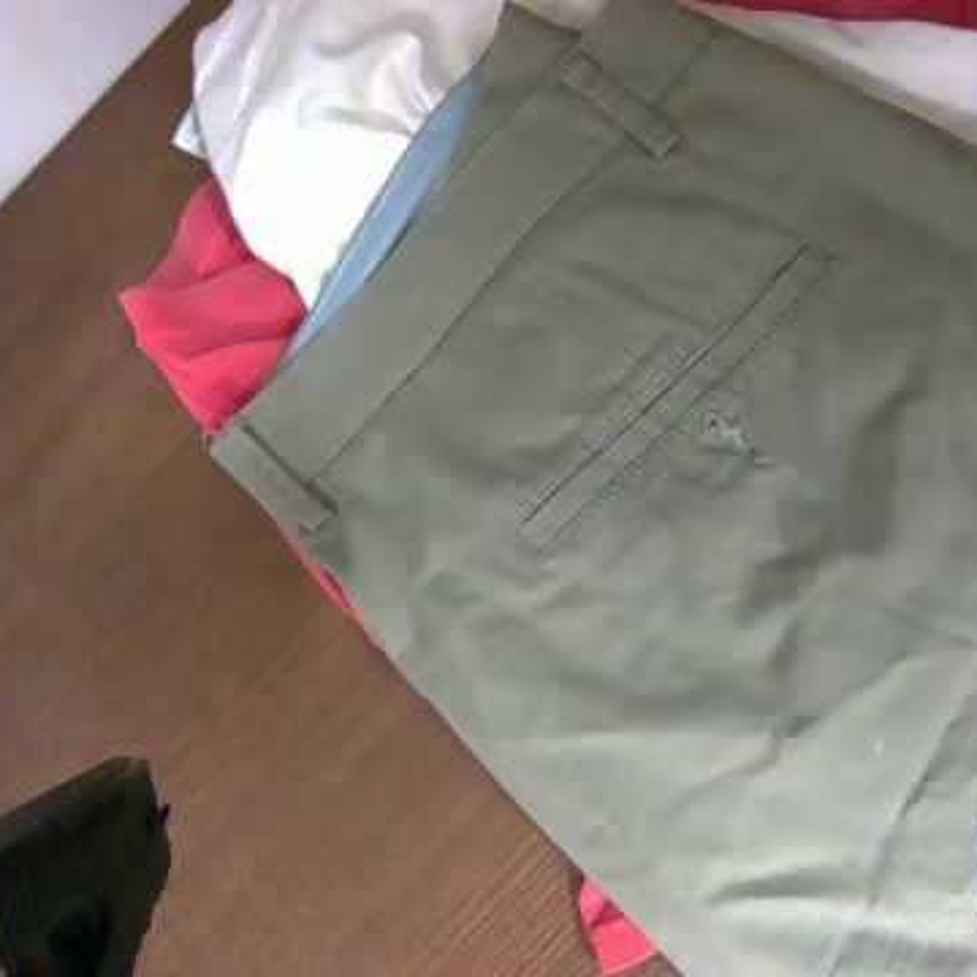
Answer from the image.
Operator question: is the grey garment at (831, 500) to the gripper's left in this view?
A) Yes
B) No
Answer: B
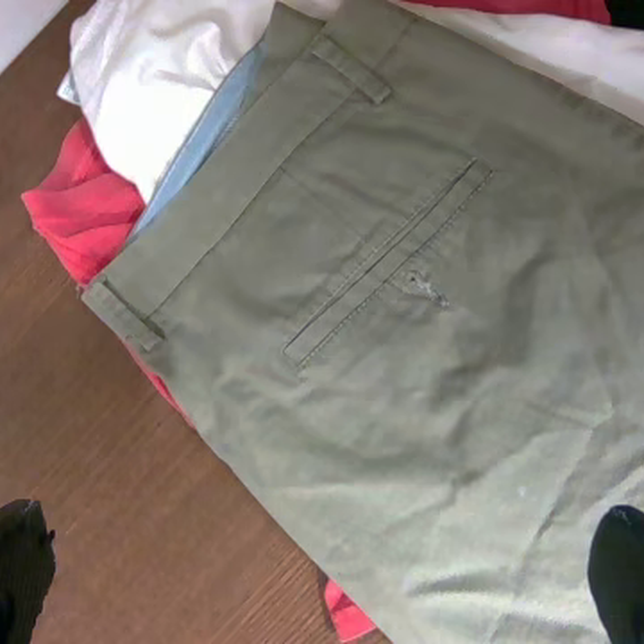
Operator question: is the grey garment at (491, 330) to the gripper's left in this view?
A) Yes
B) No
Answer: B
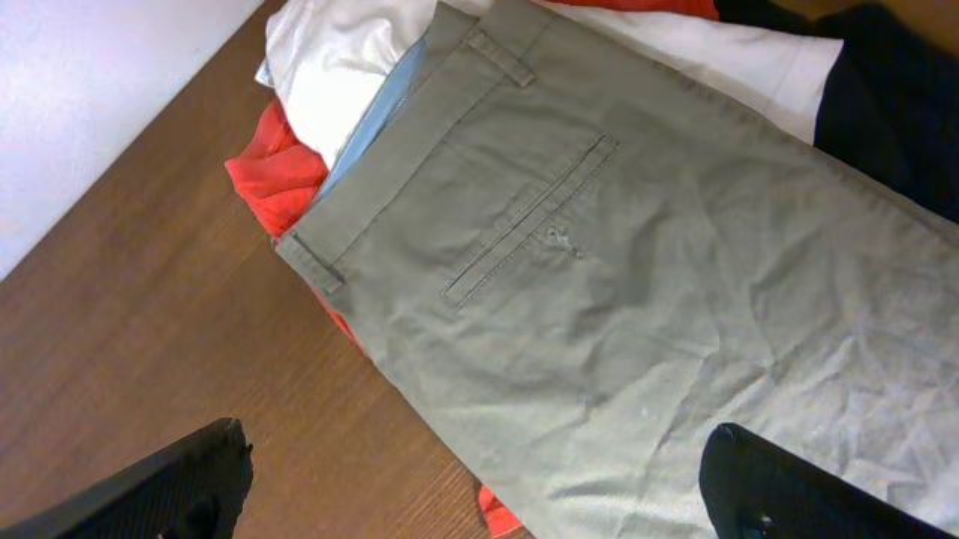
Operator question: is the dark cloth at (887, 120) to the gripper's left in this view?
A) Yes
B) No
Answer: B
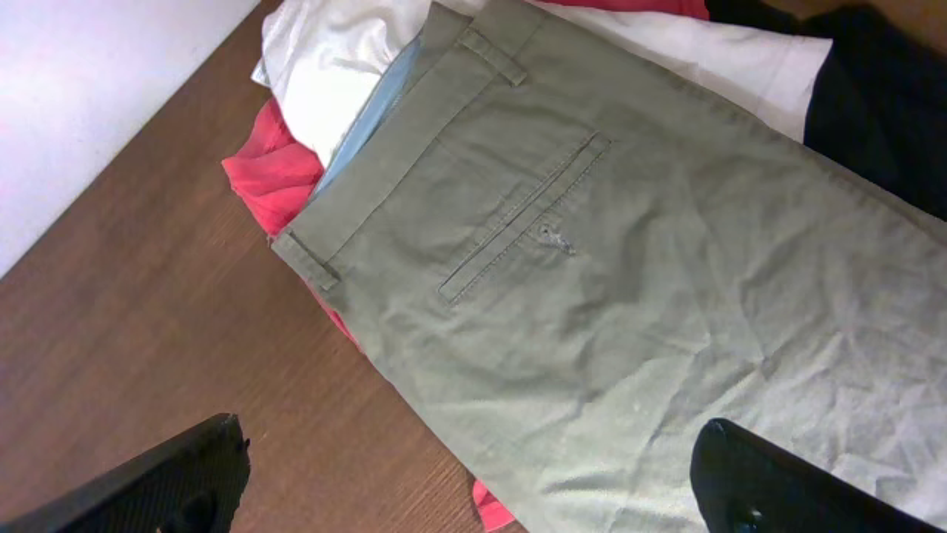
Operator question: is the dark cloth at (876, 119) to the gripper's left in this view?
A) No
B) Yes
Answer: A
